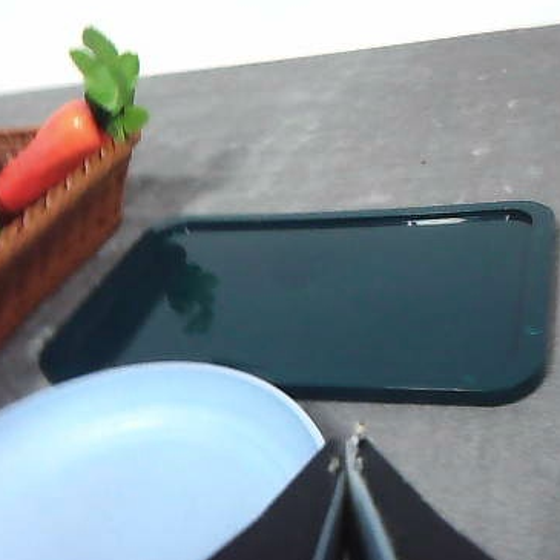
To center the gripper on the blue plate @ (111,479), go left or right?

left

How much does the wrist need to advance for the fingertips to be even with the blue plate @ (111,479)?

approximately 14.5 centimetres

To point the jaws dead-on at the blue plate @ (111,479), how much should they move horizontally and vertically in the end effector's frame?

left: 10.3 centimetres; down: 10.2 centimetres

